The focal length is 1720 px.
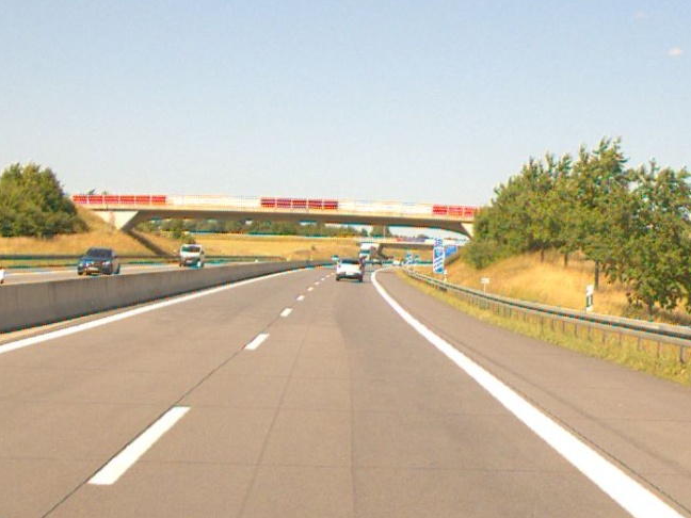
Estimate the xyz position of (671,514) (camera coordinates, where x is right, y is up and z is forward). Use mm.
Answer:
(2019, -1510, 10628)

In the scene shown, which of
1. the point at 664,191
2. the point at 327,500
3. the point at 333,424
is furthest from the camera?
the point at 664,191

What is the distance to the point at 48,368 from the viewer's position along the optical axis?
2258 cm

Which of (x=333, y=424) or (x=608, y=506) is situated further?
(x=333, y=424)

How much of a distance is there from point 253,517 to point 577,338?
87.6ft

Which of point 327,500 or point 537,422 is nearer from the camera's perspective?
point 327,500

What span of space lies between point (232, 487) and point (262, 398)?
7406 millimetres

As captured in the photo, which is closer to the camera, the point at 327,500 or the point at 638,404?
the point at 327,500

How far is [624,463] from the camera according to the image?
13.5 metres

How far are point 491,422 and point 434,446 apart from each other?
2.47m

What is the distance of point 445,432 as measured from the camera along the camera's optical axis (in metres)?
15.8

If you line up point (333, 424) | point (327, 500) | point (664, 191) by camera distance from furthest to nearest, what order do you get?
point (664, 191)
point (333, 424)
point (327, 500)

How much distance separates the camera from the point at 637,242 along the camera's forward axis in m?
75.2

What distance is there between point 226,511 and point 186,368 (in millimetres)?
13410

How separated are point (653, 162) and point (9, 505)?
6884 cm

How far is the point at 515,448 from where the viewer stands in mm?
14375

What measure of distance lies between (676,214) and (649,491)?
6511 cm

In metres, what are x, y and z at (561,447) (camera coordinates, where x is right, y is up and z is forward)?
(1.82, -1.52, 14.49)

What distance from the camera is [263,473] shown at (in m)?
12.5

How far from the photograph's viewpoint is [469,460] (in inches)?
537

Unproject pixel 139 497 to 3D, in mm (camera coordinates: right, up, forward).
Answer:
(-1305, -1443, 10965)

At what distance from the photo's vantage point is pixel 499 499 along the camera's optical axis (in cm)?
1120

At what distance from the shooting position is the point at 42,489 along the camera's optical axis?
11.4 meters
